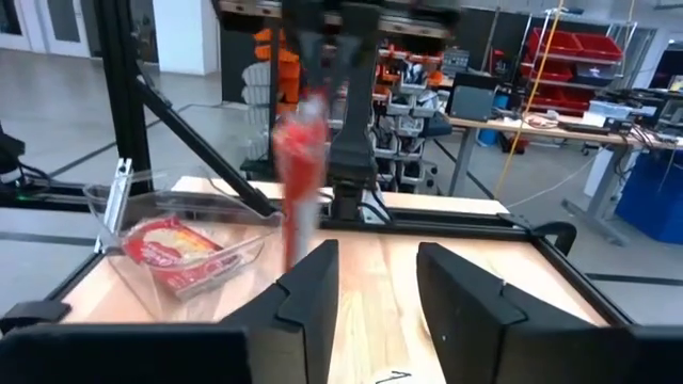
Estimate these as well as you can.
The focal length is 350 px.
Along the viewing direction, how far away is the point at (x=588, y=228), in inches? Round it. Estimated at 102 in.
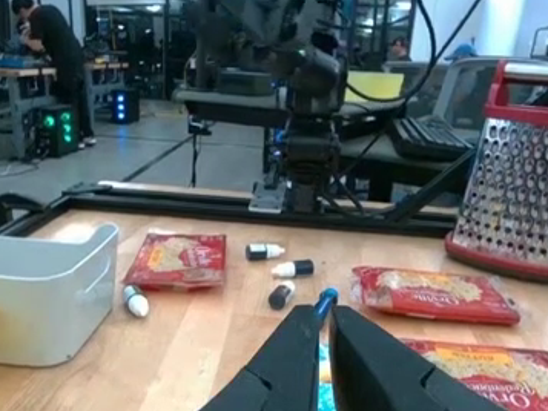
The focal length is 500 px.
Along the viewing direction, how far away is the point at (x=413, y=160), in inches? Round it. Estimated at 39 in.
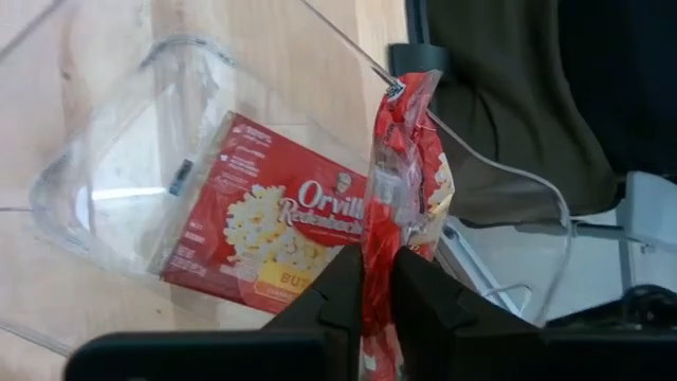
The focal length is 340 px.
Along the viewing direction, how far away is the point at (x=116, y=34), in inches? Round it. Estimated at 8 in.
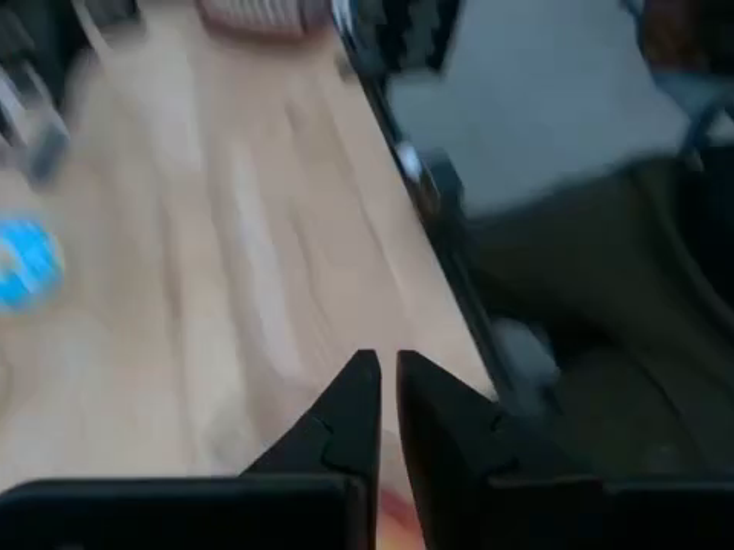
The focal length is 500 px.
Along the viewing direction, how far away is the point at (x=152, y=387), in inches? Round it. Estimated at 14 in.
